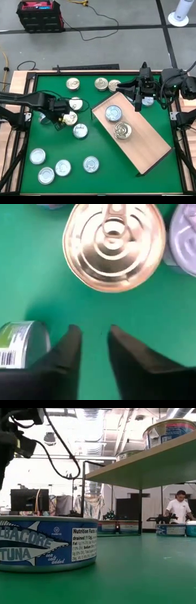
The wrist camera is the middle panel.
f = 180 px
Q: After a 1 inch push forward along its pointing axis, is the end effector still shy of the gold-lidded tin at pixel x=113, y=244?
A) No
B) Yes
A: B
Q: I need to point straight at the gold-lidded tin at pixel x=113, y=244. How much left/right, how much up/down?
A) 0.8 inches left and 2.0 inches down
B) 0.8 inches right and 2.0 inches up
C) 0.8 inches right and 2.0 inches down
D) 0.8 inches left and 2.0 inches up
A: B
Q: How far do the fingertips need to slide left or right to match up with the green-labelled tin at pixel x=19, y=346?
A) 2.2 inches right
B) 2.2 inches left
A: B
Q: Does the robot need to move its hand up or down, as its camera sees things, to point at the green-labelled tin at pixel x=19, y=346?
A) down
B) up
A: A
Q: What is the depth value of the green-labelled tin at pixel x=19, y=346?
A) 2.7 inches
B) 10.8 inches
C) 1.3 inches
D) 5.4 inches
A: D
